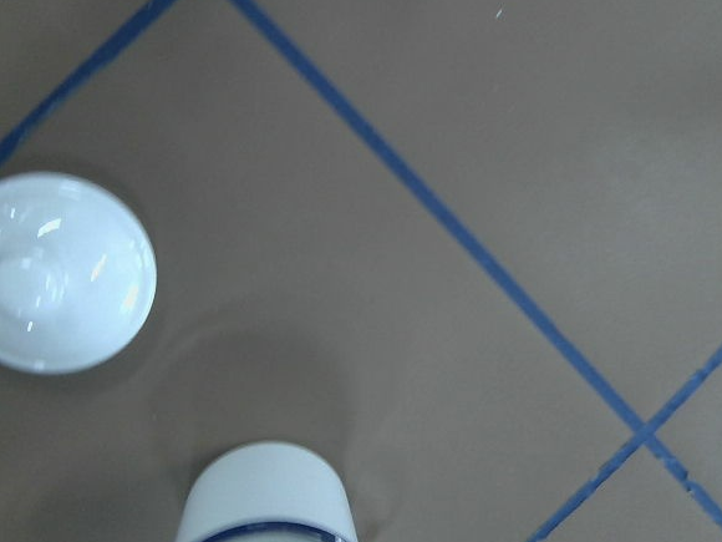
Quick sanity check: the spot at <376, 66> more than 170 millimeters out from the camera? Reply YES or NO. YES.
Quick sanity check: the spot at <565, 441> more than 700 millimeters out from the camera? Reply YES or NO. NO.
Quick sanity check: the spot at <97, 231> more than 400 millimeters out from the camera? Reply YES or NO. NO.
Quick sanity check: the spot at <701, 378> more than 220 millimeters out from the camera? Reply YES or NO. YES.
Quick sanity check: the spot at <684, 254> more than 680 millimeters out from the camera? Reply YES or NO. NO.
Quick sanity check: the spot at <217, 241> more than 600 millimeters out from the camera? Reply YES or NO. NO.
